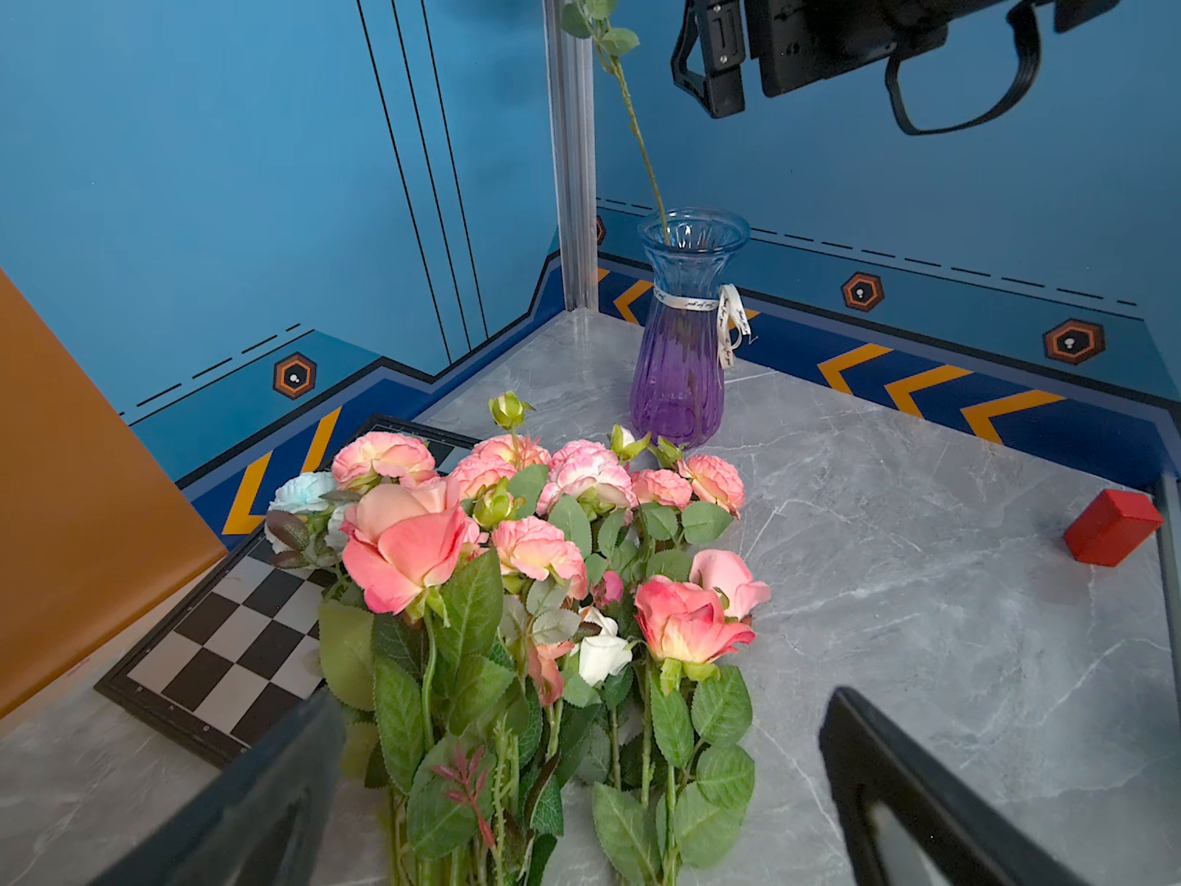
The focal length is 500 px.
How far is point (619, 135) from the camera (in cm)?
67.7
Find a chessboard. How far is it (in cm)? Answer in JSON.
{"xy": [236, 637], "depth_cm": 38.5}
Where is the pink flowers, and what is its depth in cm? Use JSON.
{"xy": [544, 537], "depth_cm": 31.5}
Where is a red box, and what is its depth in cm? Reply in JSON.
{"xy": [1111, 526], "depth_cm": 40.9}
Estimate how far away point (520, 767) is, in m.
0.29
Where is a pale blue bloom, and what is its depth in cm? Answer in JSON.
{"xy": [303, 491], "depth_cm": 40.6}
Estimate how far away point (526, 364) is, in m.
0.71
